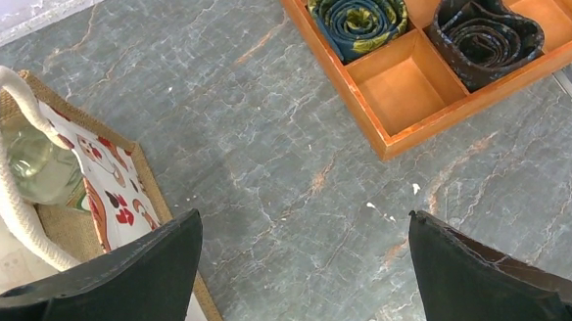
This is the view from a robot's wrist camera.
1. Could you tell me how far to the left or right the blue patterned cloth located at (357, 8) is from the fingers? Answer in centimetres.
Best guess: 5 cm to the right.
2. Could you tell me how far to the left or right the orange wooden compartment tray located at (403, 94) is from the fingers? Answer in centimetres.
Best guess: 10 cm to the right.
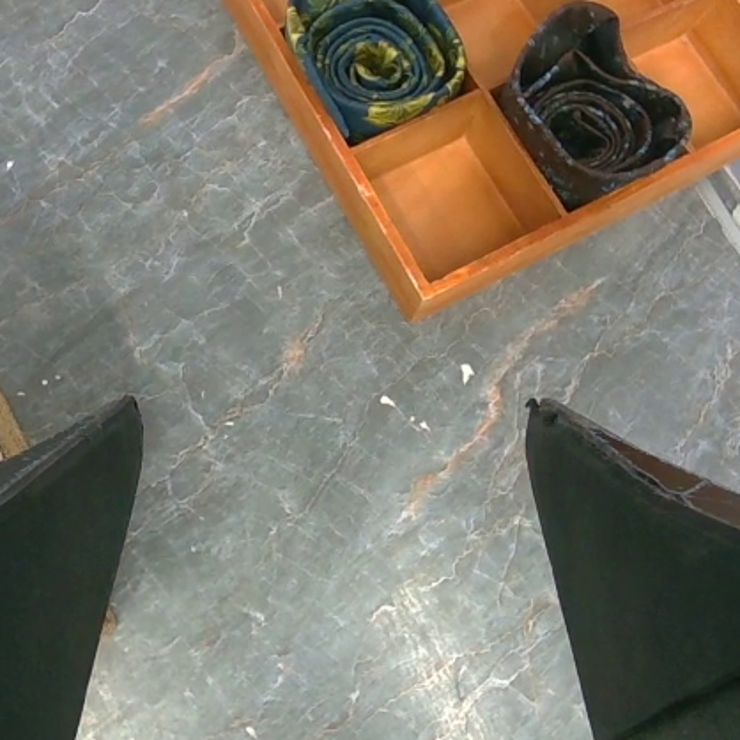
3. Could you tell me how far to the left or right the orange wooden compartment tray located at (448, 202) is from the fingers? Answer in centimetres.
Best guess: 7 cm to the right.
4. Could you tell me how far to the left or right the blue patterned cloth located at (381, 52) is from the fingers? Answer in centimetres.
Best guess: 3 cm to the right.
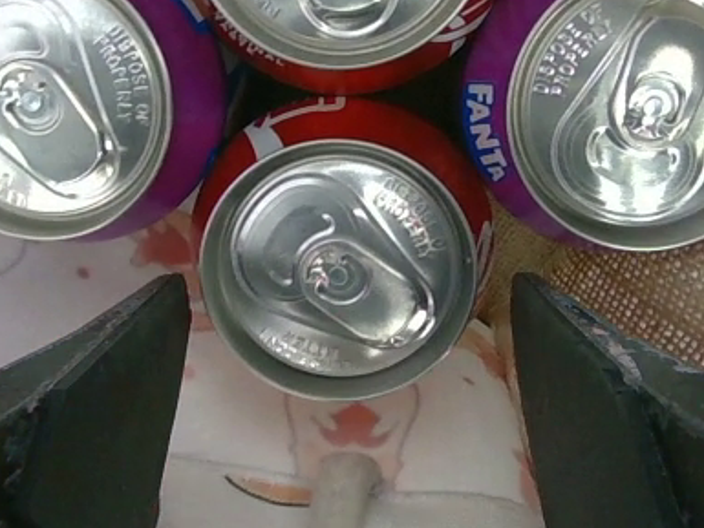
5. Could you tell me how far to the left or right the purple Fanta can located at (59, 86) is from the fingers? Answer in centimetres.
Best guess: 5 cm to the left.
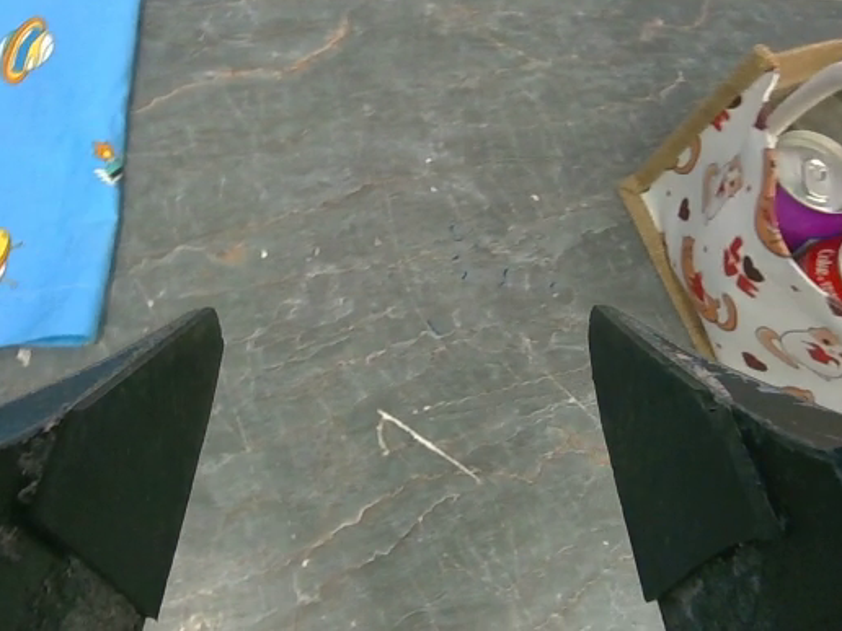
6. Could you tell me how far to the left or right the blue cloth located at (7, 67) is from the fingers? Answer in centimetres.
Best guess: 27 cm to the left.
